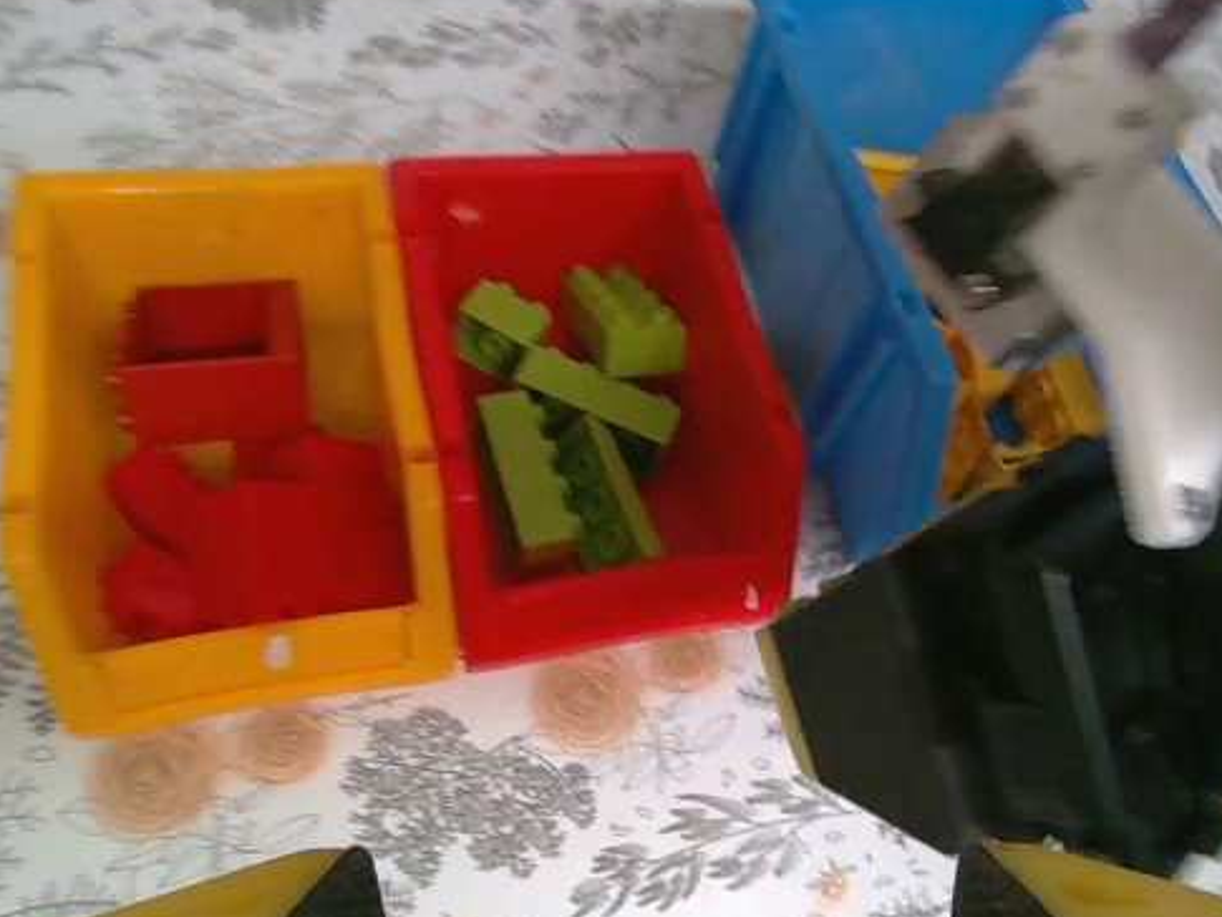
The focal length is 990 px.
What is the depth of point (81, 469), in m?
0.310
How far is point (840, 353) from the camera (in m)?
0.356
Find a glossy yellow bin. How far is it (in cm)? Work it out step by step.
Location: (202, 190)
Opposite edges: (184, 172), (241, 706)
Size in pixels = sqrt((241 - 184)^2 + (706 - 172)^2) = 537 px
True size ≈ 18.2 cm
Distance = focal length * true size / size in pixels = 990 * 18.2 / 537 = 33.6 cm
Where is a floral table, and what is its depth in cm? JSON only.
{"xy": [462, 809], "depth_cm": 33.6}
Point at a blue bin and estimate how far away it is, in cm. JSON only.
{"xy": [805, 255], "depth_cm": 39.0}
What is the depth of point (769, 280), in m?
0.431
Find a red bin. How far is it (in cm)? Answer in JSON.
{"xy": [590, 628], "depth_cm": 33.7}
